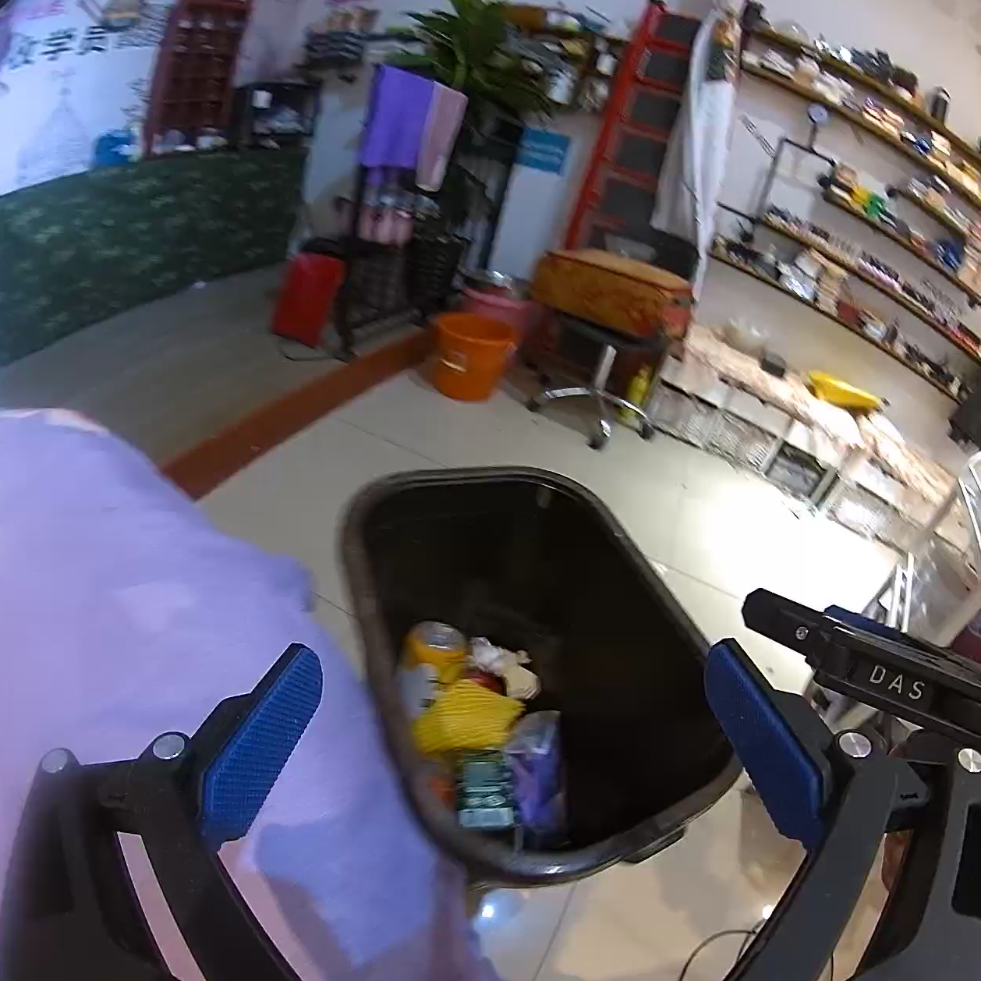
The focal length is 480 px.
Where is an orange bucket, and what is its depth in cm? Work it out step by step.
Position in the image: (476, 348)
Opposite edges: (437, 356), (509, 357)
Apparent size = √((509 − 437)² + (357 − 356)²) = 72 px
Real size ≈ 25.9 cm
Depth = focal length × real size / apparent size = 480 × 25.9 / 72 = 172.7 cm
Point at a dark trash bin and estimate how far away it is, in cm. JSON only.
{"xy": [515, 555], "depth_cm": 43.6}
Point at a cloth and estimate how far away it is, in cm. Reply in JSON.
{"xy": [108, 605], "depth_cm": 16.3}
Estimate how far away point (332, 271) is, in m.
1.374
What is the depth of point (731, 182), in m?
1.491
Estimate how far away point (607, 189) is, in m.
1.598
